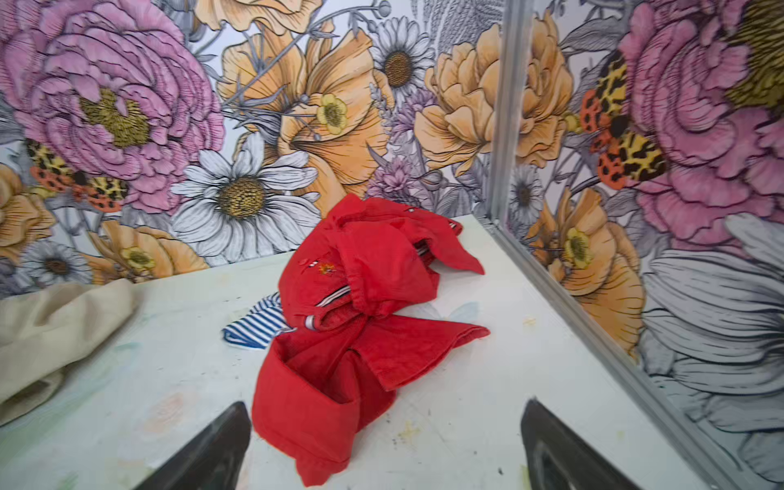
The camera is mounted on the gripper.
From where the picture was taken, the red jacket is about 29.8 centimetres away.
